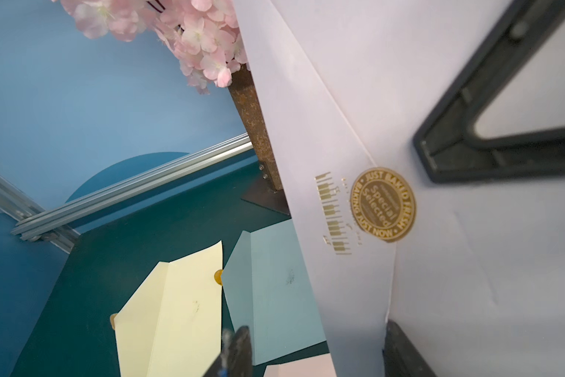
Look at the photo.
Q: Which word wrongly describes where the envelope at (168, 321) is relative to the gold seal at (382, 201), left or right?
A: right
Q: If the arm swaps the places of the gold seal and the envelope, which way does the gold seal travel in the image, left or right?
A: left
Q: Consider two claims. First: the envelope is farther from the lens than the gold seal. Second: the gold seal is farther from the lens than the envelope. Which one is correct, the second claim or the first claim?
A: the first claim
